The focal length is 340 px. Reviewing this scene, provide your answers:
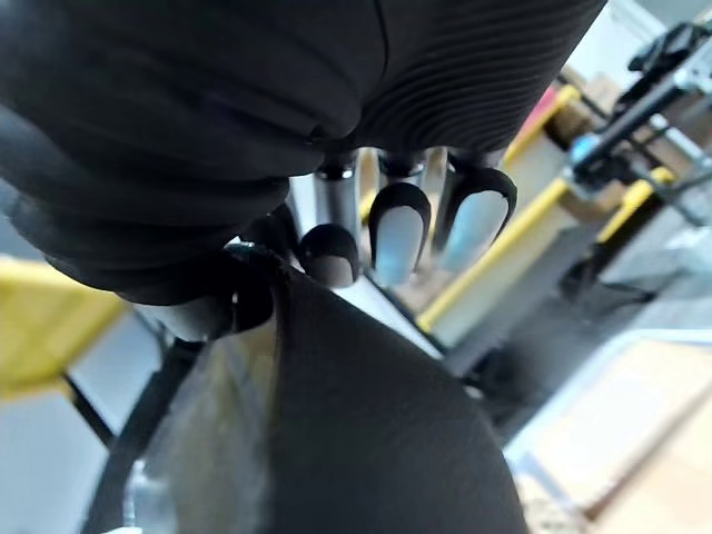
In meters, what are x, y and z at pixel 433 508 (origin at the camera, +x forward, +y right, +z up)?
(0.068, 0.017, -0.046)

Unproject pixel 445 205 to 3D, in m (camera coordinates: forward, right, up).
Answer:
(0.113, 0.032, 0.026)

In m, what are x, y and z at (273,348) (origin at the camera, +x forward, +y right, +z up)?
(0.076, -0.018, -0.015)

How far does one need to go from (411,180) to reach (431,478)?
0.290 ft

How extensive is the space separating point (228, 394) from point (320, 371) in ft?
0.075

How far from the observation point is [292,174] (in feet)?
0.215

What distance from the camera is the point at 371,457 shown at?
7.0 cm

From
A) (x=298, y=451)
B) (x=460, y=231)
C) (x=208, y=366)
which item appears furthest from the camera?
(x=460, y=231)

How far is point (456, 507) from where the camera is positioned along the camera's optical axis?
0.220ft

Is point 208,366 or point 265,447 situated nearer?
point 265,447

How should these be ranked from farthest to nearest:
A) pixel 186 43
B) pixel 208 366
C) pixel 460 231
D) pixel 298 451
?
1. pixel 460 231
2. pixel 208 366
3. pixel 298 451
4. pixel 186 43

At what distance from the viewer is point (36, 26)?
3.5 cm

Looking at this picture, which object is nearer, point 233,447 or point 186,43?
point 186,43

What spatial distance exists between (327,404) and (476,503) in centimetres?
3.5

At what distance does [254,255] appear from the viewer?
0.089 meters

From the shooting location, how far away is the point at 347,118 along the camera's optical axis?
6.0cm

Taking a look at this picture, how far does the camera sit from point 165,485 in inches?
3.17

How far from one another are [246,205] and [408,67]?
0.125 feet

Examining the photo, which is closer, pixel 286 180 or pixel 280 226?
pixel 286 180

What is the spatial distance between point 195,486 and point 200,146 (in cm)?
7.1

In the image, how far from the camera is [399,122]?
0.249ft

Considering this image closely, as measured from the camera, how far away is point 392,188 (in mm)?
112
